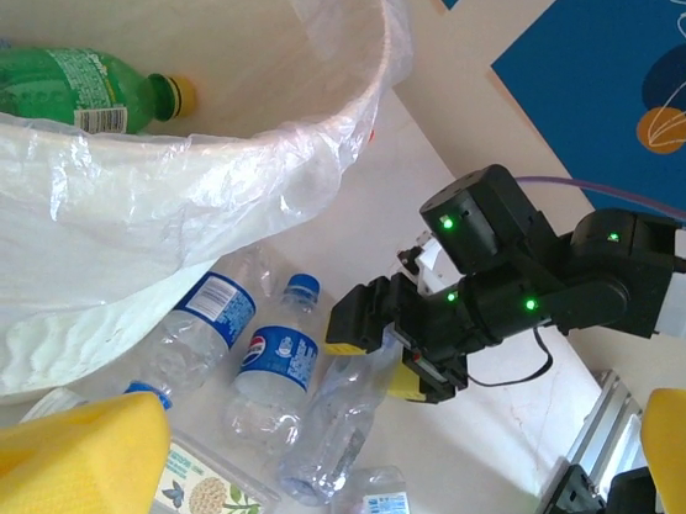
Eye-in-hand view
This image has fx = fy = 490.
**In the frame, are the gripper jaws left or right of the green bottle @ (x=89, y=89)? Format: JSON**
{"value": "right"}

**Does the bin @ (x=286, y=32) lie to the left of the claw here? Format: JSON**
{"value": true}

**If the goal is to close the gap to the green bottle @ (x=89, y=89), should the gripper travel up or down in the image? Format: JSON**
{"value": "up"}

